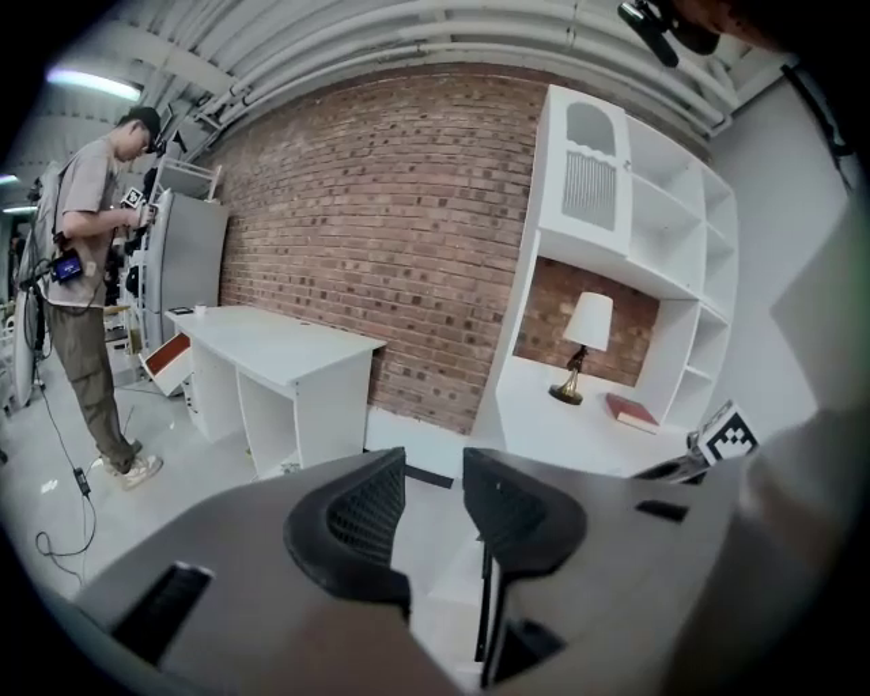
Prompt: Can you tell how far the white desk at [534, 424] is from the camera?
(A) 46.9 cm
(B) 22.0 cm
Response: (A)

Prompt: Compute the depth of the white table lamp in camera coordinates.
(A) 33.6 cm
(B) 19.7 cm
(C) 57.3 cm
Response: (C)

